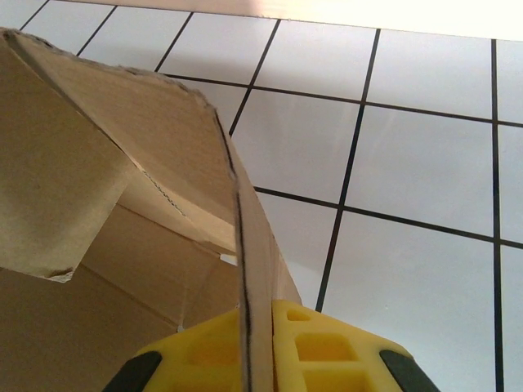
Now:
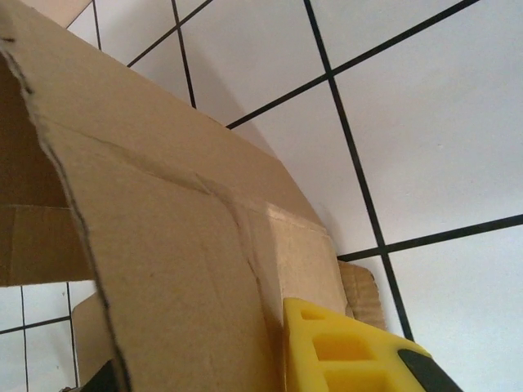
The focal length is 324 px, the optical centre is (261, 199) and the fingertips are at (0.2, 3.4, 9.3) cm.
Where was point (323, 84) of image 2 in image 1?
[332, 209]
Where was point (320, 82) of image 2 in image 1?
[331, 207]
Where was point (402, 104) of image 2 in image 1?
[377, 262]
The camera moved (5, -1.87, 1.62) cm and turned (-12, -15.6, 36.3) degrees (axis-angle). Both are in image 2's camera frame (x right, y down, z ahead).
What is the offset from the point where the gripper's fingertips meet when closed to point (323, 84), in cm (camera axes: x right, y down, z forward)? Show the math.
In image 1: (332, 209)
Lens distortion: small
Without the rotation = (332, 209) rotated by (12, 15.6, -36.3) degrees = (399, 62)
Shift in x = 399 - 323 = 76 px
Pixels from centre = 399 - 261 = 138 px
Depth = (focal length × move right - pixels from centre × move ahead) / shift = (324 × 5 - 138 × 1.62) / 76 = (1620 - 223.56) / 76 = 1396.44 / 76 = 18.4 cm
Right of the camera = (x - centre x) × depth / focal length = (323 - 261) × 18.4 / 324 = 3.5 cm
Down from the camera = (y - centre y) × depth / focal length = (84 - 199) × 18.4 / 324 = -6.5 cm
From the fingertips = (right, down, depth) - fingertips = (3.5, -6.5, 18.4) - (0.2, 3.4, 9.3) = (3.3, -9.9, 9.1) cm
Would the fingertips close on that exact spot? no
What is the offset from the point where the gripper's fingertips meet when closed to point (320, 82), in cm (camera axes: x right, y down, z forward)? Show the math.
In image 1: (331, 207)
Lens distortion: small
Without the rotation = (331, 207) rotated by (12, 15.6, -36.3) degrees = (397, 61)
Shift in x = 397 - 320 = 77 px
Pixels from centre = 397 - 261 = 136 px
Depth = (focal length × move right - pixels from centre × move ahead) / shift = (324 × 5 - 136 × 1.62) / 77 = (1620 - 220.32) / 77 = 1399.68 / 77 = 18.2 cm
Right of the camera = (x - centre x) × depth / focal length = (320 - 261) × 18.2 / 324 = 3.3 cm
Down from the camera = (y - centre y) × depth / focal length = (82 - 199) × 18.2 / 324 = -6.6 cm
From the fingertips = (right, down, depth) - fingertips = (3.3, -6.6, 18.2) - (0.2, 3.4, 9.3) = (3.1, -10.0, 8.9) cm
Would the fingertips close on that exact spot? no
